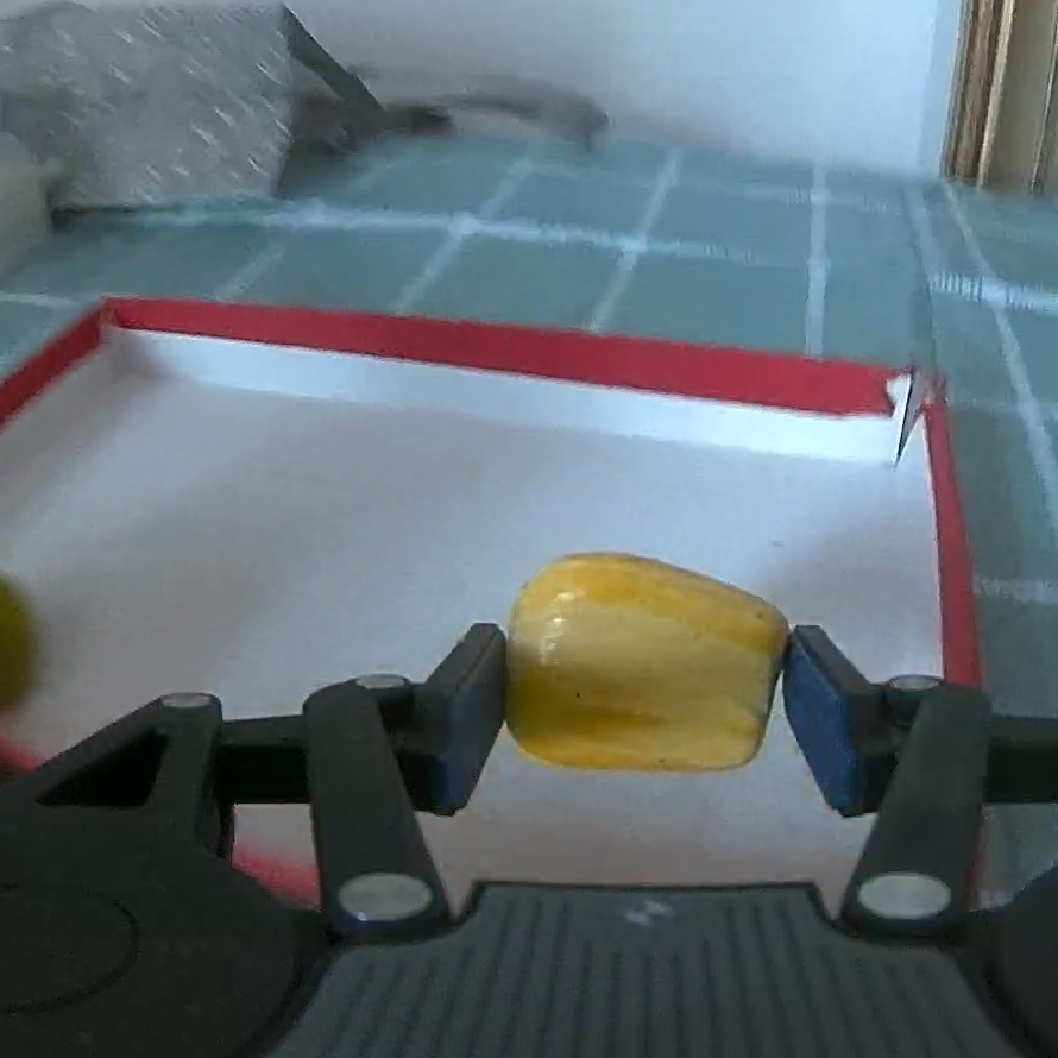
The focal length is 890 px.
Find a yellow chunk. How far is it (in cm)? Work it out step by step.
Position in the image: (641, 662)
Endpoints: (510, 658), (779, 666)
Apparent size = sqrt((779 - 510)^2 + (666 - 658)^2) = 269 px
True size: about 3.9 cm
Depth = focal length * true size / apparent size = 890 * 3.9 / 269 = 12.9 cm
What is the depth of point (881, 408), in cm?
28.4
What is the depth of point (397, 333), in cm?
30.5
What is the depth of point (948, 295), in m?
0.41
